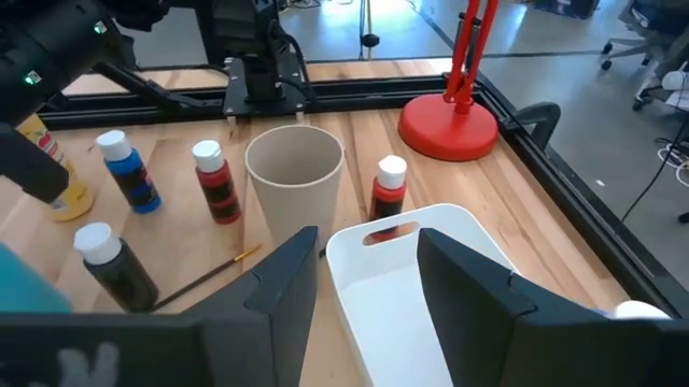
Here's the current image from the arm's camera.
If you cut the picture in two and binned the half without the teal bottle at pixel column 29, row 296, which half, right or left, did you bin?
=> right
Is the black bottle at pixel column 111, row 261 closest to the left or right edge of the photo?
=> left
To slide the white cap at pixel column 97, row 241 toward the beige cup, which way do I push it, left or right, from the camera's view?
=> right
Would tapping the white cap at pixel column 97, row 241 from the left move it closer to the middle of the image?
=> yes
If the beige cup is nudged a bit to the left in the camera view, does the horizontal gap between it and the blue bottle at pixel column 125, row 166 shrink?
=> yes
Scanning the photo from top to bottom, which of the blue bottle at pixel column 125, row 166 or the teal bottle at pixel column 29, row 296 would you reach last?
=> the teal bottle
